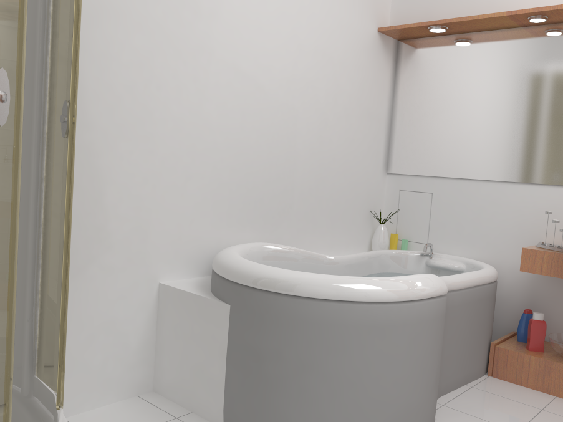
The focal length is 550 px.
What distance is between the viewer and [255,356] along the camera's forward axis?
2029 millimetres

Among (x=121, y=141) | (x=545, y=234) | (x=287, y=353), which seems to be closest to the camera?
(x=287, y=353)

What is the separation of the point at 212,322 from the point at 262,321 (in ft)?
0.88

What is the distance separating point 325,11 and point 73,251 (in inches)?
75.0

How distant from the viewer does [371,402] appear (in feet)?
6.49

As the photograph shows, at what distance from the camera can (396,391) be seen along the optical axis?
2.01 meters

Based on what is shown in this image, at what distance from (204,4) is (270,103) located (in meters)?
0.60

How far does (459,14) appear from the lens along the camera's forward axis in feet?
10.7

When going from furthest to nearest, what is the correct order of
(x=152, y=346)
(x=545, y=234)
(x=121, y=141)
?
(x=545, y=234) > (x=152, y=346) > (x=121, y=141)

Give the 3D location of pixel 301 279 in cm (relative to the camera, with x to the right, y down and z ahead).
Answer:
(7, 24, 196)

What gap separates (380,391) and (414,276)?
1.46 feet

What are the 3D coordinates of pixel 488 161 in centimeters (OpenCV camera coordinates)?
(123, -29, 330)

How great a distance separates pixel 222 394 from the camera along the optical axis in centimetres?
215

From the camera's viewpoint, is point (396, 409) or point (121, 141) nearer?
point (396, 409)

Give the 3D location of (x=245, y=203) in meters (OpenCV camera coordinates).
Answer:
(-0.18, -0.04, 2.76)

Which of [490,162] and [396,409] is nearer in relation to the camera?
[396,409]

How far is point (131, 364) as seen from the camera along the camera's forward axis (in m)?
2.35

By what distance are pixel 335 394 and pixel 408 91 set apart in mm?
2302

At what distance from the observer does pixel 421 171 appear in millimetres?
3581

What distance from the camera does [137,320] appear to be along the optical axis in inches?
92.5

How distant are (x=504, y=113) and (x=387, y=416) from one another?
2.02 m

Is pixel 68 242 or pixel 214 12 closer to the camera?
pixel 68 242

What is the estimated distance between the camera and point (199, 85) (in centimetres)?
246
